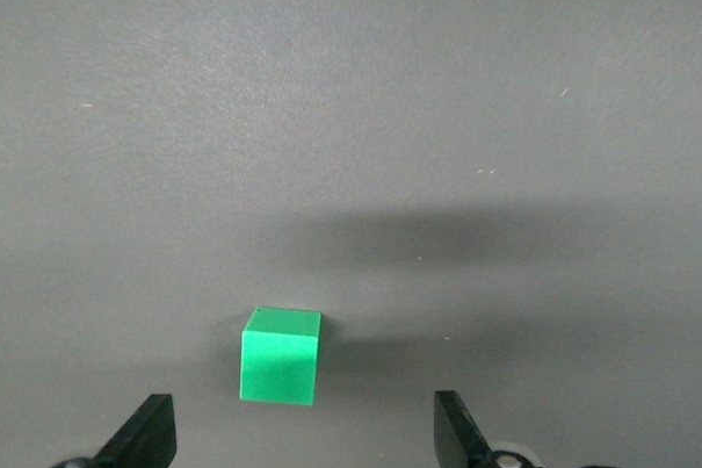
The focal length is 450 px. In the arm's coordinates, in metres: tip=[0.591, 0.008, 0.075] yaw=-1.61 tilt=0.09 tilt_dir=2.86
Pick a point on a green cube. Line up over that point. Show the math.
Green cube: pixel (280, 337)
Where the gripper would land: (314, 370)
Error right in the image ≈ -0.015 m
Error up in the image ≈ 0.016 m
Image right, in the arm's axes = (cos(yaw), sin(yaw)) = (cos(-1.61), sin(-1.61)) = (-0.039, -0.999)
Image up, in the arm's axes = (-sin(yaw), cos(yaw)) = (0.999, -0.039)
Move = error right × image right + error up × image up = -0.015 × (-0.039, -0.999) + 0.016 × (0.999, -0.039) = (0.017, 0.014) m
Target = tip + move = (0.591, 0.008) + (0.017, 0.014) = (0.608, 0.022) m
Length of the move = √(0.017² + 0.014²) = 0.022 m
Lined up already (within 0.02 m)? 0.022 ≥ 0.02, so no
